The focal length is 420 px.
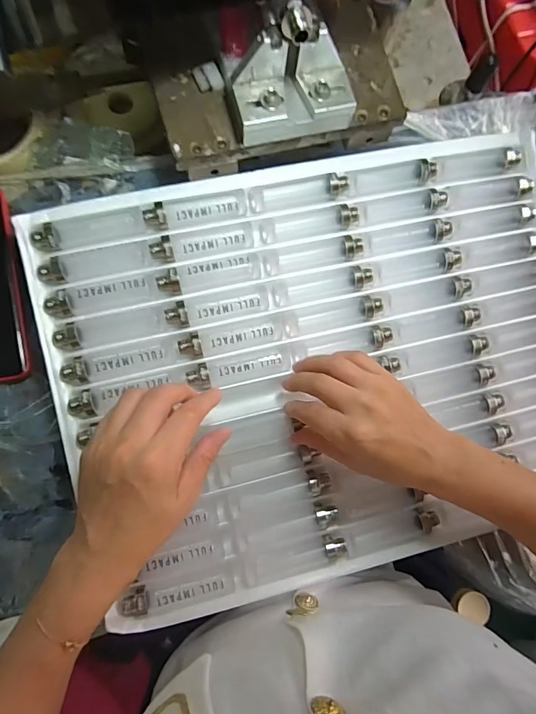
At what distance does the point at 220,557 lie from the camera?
1.074 ft

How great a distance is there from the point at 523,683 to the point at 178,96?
0.46 m

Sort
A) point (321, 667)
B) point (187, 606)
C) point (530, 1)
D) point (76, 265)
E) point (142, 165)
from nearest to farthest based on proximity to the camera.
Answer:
point (321, 667) < point (187, 606) < point (76, 265) < point (142, 165) < point (530, 1)

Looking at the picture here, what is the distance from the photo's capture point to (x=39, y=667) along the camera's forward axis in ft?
0.78

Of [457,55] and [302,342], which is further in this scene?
[457,55]

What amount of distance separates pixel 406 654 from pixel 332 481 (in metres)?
0.14

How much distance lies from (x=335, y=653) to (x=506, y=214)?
38.3cm

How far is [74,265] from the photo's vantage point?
13.65 inches

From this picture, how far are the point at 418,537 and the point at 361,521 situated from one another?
5.5 cm

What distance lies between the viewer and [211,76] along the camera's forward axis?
1.172ft

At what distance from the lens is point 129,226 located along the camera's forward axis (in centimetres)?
35.5

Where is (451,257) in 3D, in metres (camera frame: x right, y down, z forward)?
(0.163, -0.086, 0.371)

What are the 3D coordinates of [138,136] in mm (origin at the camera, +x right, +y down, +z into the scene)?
(-137, -234, 484)

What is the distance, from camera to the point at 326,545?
0.33 meters

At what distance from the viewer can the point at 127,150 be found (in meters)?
0.41

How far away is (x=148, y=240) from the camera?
0.35 metres

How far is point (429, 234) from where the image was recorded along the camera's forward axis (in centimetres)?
37.6

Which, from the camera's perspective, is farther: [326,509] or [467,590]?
[467,590]

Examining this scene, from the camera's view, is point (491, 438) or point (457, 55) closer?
point (491, 438)

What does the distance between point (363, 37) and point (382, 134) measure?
0.08 metres

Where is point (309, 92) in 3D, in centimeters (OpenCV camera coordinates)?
(3.3, -19.9, 33.9)

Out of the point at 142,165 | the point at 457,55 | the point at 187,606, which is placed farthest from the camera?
the point at 457,55

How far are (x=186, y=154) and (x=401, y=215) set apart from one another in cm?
18.7
